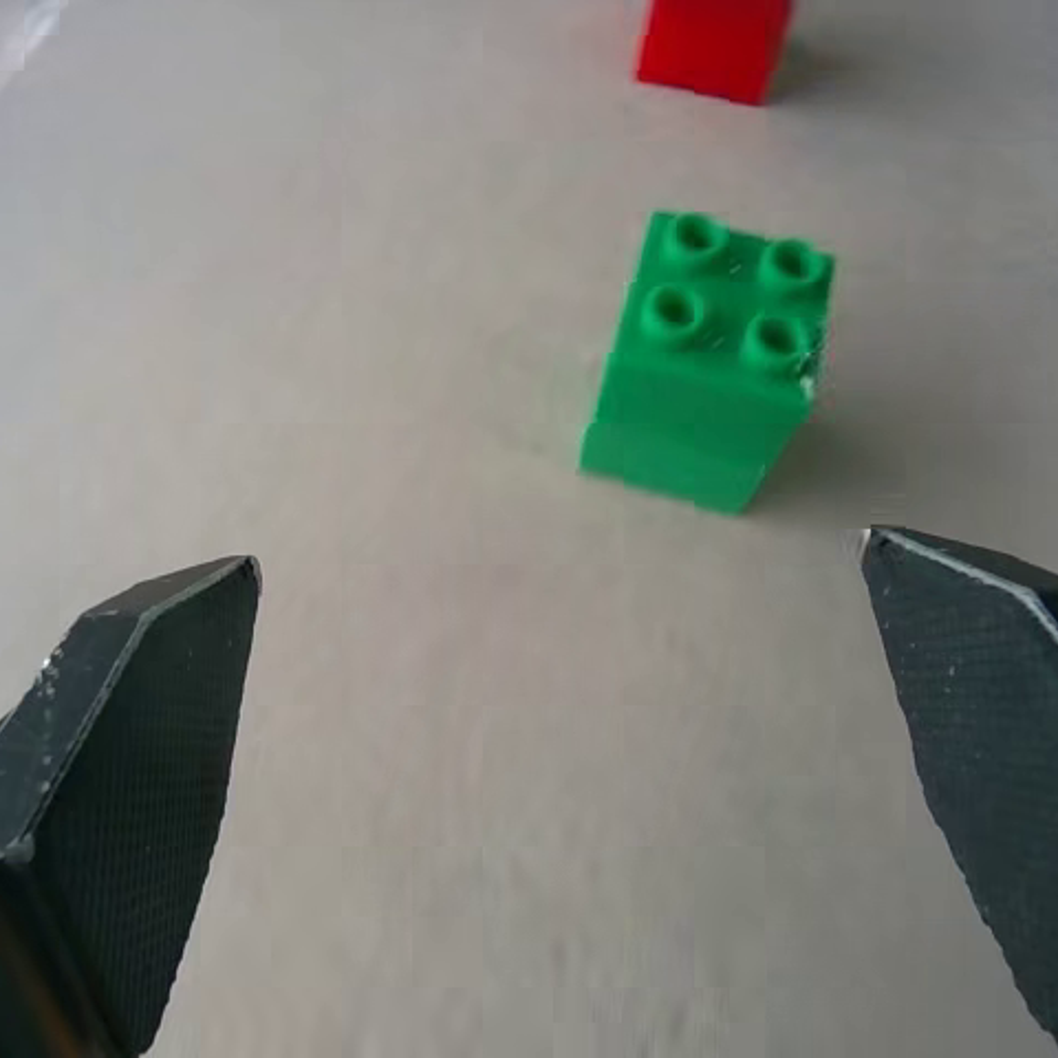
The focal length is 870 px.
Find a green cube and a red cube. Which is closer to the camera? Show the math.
Green cube: at (708, 364), depth ≈ 13.2 cm
Red cube: at (715, 45), depth ≈ 19.4 cm
Compare the depths: 13.2 < 19.4
Closer: green cube
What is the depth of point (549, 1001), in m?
0.123
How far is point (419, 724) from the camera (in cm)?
14.1
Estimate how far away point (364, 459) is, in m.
0.163
